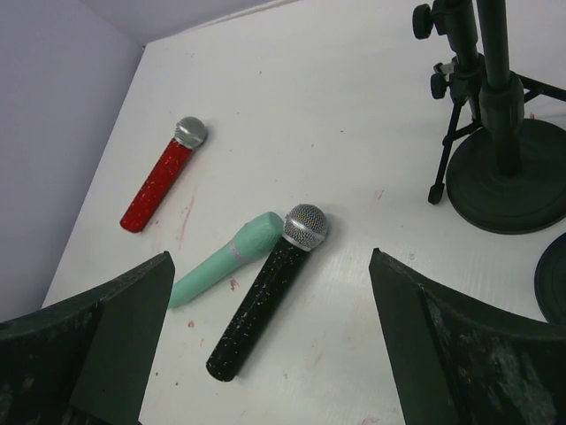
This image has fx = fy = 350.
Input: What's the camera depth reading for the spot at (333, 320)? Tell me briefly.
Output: Looks like 0.378 m.
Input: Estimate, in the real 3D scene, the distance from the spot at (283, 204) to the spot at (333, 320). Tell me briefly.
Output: 0.164 m or so.
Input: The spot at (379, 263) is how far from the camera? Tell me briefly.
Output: About 0.136 m.
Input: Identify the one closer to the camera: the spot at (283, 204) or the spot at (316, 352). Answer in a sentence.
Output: The spot at (316, 352) is closest.
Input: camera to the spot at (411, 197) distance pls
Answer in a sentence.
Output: It's about 0.370 m away.
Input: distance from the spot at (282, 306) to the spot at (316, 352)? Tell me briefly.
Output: Close to 0.068 m.
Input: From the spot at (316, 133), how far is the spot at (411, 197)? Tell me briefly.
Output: Somewhere around 0.165 m.
